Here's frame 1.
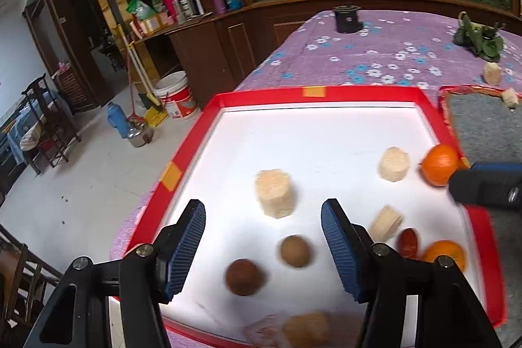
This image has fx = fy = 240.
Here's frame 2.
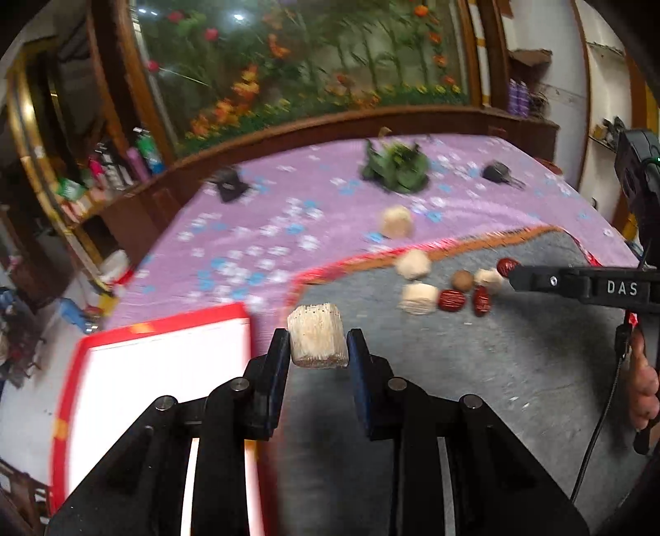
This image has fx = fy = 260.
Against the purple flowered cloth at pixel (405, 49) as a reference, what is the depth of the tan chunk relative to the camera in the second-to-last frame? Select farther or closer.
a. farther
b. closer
b
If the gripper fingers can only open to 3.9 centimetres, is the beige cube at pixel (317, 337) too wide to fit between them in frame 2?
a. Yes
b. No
b
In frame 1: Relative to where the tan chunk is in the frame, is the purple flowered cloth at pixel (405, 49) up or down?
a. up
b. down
a
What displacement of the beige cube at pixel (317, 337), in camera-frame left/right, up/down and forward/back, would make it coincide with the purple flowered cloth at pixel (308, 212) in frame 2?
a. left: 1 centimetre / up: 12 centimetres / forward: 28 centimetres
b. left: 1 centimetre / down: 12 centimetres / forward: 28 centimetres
a
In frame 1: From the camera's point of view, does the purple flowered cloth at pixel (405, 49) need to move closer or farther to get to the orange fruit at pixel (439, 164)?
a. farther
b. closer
b
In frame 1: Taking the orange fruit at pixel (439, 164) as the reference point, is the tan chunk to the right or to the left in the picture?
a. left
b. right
a
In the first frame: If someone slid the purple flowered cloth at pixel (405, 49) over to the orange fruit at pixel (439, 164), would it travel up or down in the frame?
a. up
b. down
b
